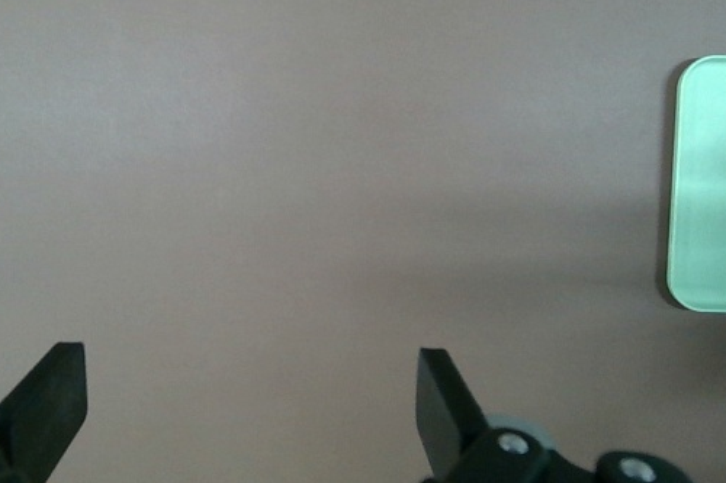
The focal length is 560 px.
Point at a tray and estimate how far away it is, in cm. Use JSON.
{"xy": [712, 183], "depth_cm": 57.9}
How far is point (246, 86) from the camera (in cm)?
60.4
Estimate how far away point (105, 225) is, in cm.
61.5
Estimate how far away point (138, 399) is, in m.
0.617
